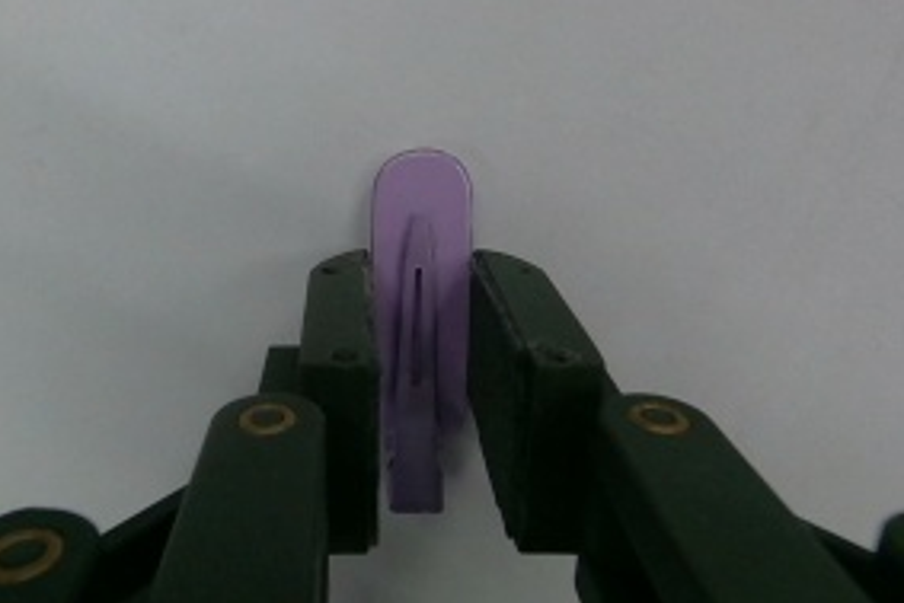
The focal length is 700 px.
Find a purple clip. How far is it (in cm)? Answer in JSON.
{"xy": [420, 193], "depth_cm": 9.6}
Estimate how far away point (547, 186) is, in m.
0.109
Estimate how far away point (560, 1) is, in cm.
10.7
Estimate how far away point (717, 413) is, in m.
0.112
